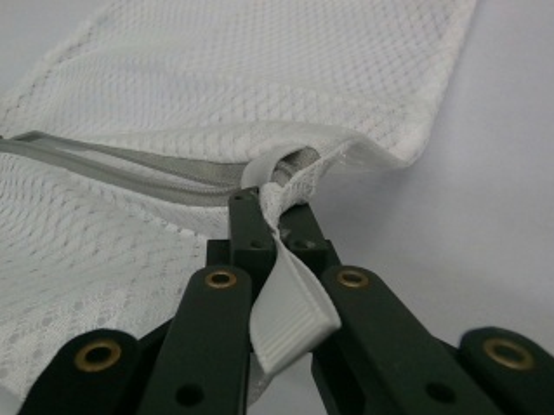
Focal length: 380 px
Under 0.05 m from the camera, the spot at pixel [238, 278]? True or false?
false
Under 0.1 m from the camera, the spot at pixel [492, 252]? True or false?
false
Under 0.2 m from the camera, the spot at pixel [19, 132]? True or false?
false
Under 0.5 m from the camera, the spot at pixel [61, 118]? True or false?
true
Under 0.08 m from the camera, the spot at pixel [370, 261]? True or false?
false
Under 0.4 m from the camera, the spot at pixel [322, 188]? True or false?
true
